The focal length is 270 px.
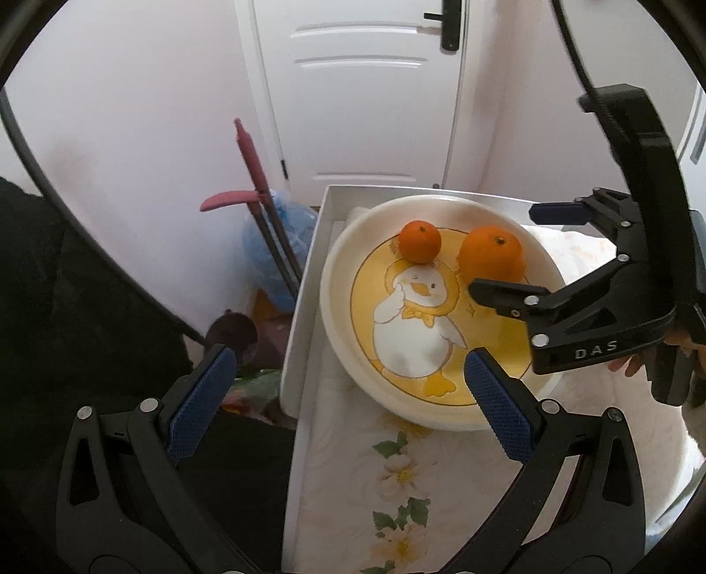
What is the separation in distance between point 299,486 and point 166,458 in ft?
0.436

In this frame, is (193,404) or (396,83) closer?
(193,404)

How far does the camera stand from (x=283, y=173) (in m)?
1.203

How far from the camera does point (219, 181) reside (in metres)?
0.770

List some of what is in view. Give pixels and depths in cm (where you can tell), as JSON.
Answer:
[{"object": "black garment", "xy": [65, 309]}, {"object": "plate", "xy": [335, 283], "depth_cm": 19.5}, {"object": "white table", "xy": [303, 309], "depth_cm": 18.0}, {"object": "floral cloth", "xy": [396, 476], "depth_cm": 13.7}]

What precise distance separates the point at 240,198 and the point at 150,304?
202 millimetres

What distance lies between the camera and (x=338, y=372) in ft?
0.588

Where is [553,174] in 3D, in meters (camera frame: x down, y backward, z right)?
(-0.275, -0.581, 0.564)

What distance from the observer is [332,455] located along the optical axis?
5.74 inches

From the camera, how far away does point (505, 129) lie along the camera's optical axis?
0.842 metres

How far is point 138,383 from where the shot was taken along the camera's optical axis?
0.256m

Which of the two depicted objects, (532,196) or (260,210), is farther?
(532,196)

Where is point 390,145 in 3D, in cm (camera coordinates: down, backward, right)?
(-53.4, -106.7, 15.7)

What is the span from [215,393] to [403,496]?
136mm

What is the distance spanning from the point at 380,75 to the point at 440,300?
0.959 meters

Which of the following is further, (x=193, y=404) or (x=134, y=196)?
(x=134, y=196)

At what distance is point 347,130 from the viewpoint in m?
1.022

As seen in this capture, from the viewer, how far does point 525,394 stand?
2.72 inches
